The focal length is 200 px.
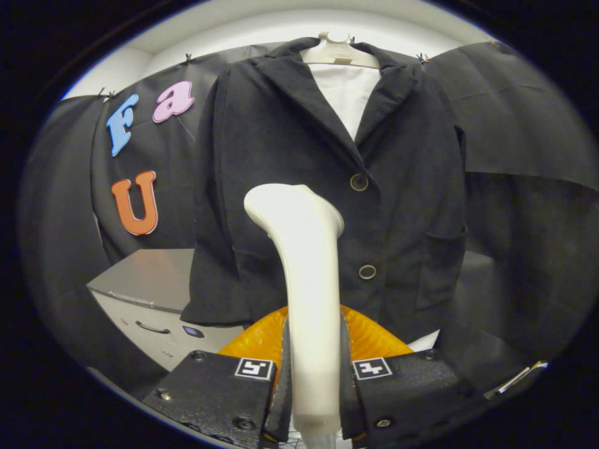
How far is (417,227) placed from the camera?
0.232 m

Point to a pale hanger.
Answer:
[339,53]

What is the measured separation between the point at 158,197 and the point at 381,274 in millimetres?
819

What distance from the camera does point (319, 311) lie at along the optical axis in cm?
10.3

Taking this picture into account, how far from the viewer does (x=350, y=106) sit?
222 millimetres

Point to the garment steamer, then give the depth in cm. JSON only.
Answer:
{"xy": [306, 280], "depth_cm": 11.3}

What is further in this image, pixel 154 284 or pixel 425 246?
pixel 154 284

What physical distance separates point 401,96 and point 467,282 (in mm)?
919

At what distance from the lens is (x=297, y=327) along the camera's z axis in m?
0.100

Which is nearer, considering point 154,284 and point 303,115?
point 303,115

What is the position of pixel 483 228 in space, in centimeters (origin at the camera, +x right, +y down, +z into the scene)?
(76.3, 1.5, 56.9)

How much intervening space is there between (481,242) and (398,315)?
2.318 ft

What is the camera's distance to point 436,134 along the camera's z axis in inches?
8.42

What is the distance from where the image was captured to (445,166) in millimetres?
219

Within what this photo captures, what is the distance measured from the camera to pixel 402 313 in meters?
0.250

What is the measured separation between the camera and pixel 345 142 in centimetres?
19.8

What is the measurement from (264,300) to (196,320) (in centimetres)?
13.0

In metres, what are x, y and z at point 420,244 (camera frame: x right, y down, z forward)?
(0.162, 0.030, 0.234)

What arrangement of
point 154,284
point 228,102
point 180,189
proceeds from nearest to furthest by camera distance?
point 228,102
point 154,284
point 180,189
